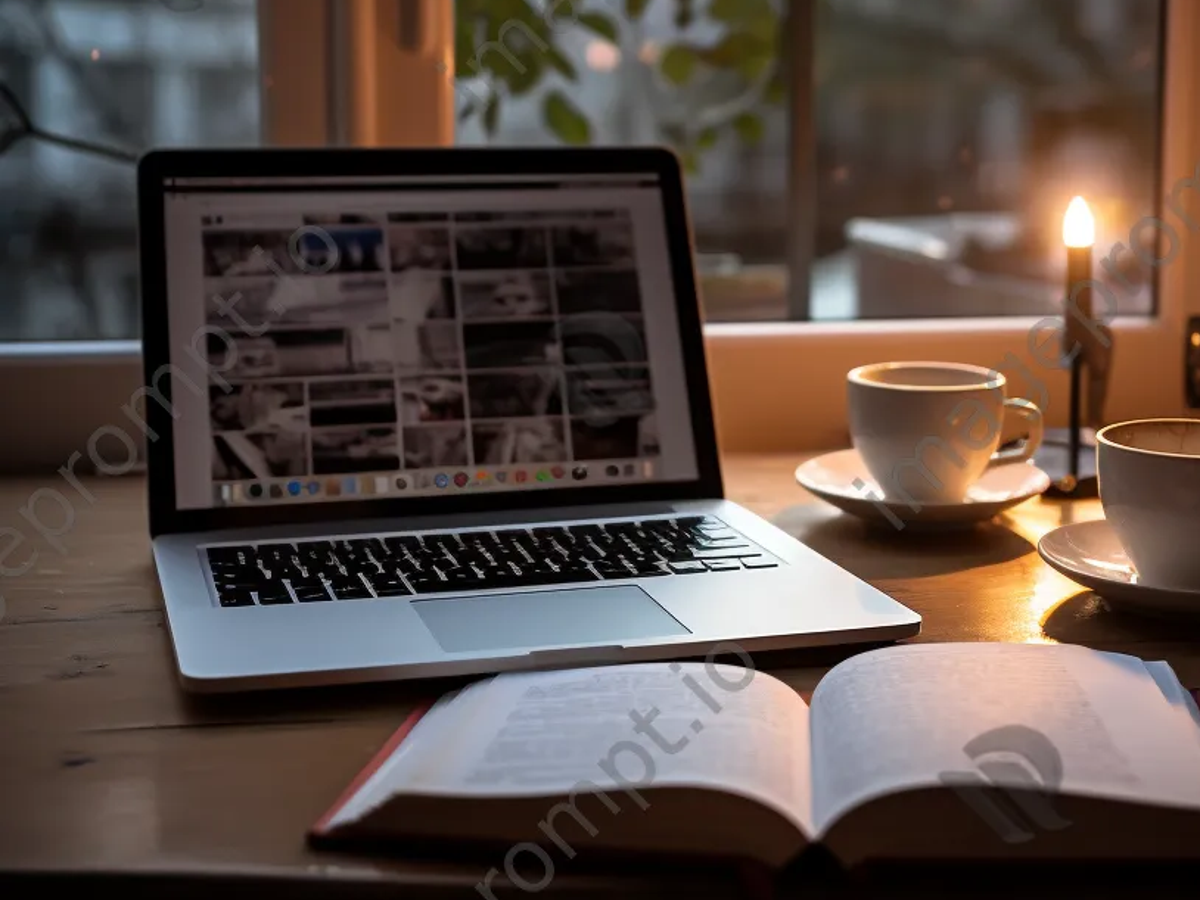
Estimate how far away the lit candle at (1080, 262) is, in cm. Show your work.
Edges: (1075, 196), (1074, 340)
True size: about 11.9 cm
Size in the image = sqrt((1075 - 1074)^2 + (340 - 196)^2) = 144 px
Focal length: about 1530 px
Depth = focal length * true size / size in the image = 1530 * 11.9 / 144 = 126.4 cm
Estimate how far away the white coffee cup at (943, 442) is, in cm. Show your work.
Edges: (849, 432), (1042, 432)
True size: about 13.8 cm
Size in the image = 1042 - 849 = 193 px
Depth = focal length * true size / size in the image = 1530 * 13.8 / 193 = 109.4 cm
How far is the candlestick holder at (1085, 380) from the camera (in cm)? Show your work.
Edges: (1084, 323), (1063, 496)
True size: about 14.8 cm
Size in the image = sqrt((1084 - 1063)^2 + (496 - 323)^2) = 174 px
Depth = focal length * true size / size in the image = 1530 * 14.8 / 174 = 130.1 cm
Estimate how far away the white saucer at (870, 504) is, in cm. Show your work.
Edges: (795, 477), (1042, 493)
True size: about 18.3 cm
Size in the image = sqrt((1042 - 795)^2 + (493 - 477)^2) = 248 px
Depth = focal length * true size / size in the image = 1530 * 18.3 / 248 = 112.9 cm
